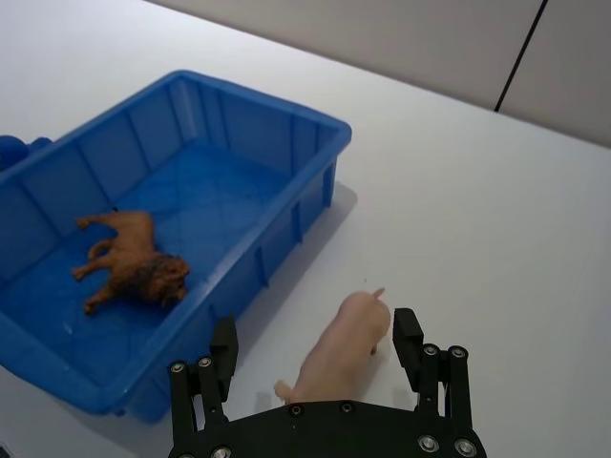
> Determine whether the pale pink doll at (341, 344) is positioned at a distance of less than 300 millimeters from the camera. (Y/N)
Y.
> I'm wondering how far the pale pink doll at (341, 344) is from the box at (315, 129). Answer in a sentence.
The distance separating the box at (315, 129) and the pale pink doll at (341, 344) is roughly 170 millimeters.
> Check which of the spot at (431, 137) and the spot at (353, 216) is farther from the camera. Answer in a sentence.
Of the spot at (431, 137) and the spot at (353, 216), the one with the larger depth is the spot at (431, 137).
> Between the spot at (129, 232) and the spot at (212, 97), what's closest to the camera? Answer in a sentence.
Between the spot at (129, 232) and the spot at (212, 97), the one closer to the camera is the spot at (129, 232).
> what's the real distance the spot at (129, 232) to the spot at (212, 97)
Answer in a sentence.
distance from the spot at (129, 232) to the spot at (212, 97) is roughly 141 millimeters
> How far does the box at (315, 129) lie from the point of view of this shot? Answer in a sentence.
The depth of the box at (315, 129) is 294 millimeters.
